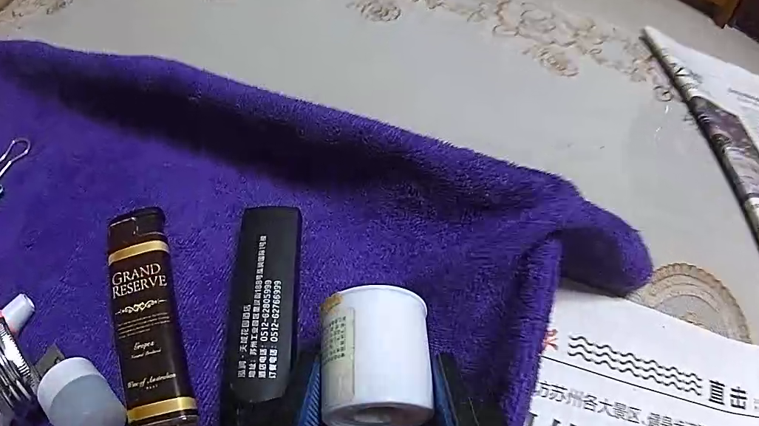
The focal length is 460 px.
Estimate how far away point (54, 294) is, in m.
0.139
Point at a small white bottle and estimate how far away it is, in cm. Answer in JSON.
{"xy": [376, 365], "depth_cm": 10.4}
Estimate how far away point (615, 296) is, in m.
0.164
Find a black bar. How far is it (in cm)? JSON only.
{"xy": [264, 306], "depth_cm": 13.4}
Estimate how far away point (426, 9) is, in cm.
25.9
